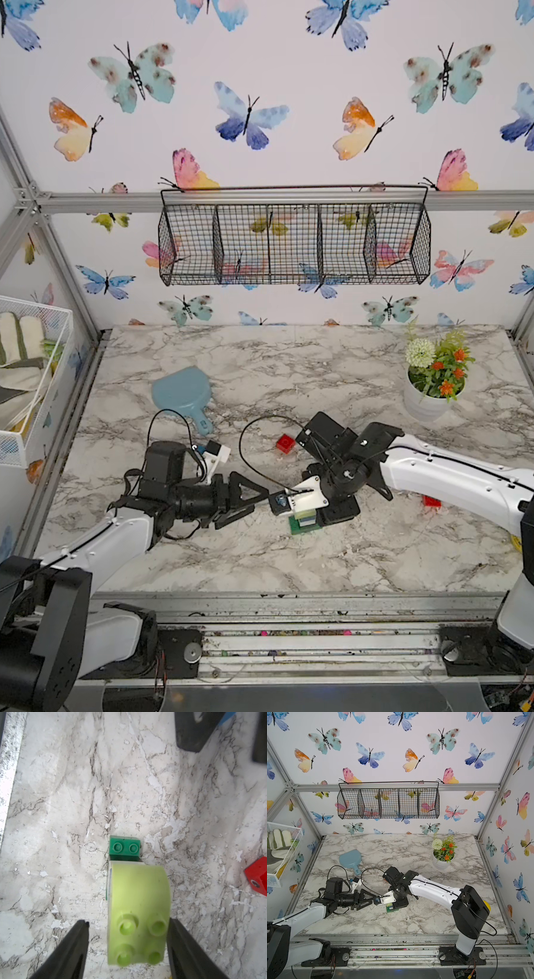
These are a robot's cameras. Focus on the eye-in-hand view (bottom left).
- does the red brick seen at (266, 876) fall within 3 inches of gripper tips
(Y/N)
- N.
